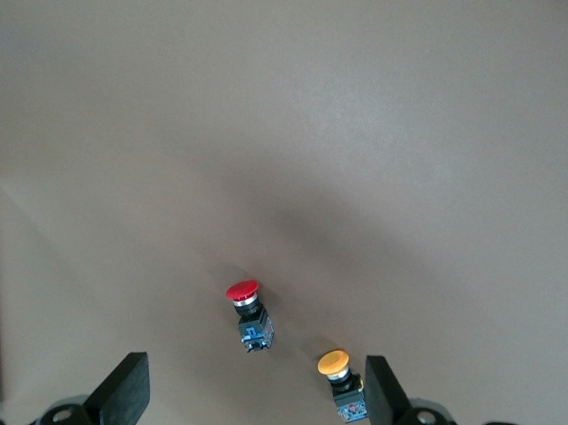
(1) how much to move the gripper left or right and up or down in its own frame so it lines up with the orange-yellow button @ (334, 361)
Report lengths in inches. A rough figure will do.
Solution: right 3 / down 5
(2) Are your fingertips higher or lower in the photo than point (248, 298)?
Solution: lower
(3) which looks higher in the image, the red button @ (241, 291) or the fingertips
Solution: the red button @ (241, 291)
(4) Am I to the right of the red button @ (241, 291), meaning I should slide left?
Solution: yes
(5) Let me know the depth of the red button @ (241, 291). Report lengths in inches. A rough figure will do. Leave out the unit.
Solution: 17
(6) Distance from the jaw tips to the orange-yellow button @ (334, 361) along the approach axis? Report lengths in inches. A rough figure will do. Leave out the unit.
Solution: 10
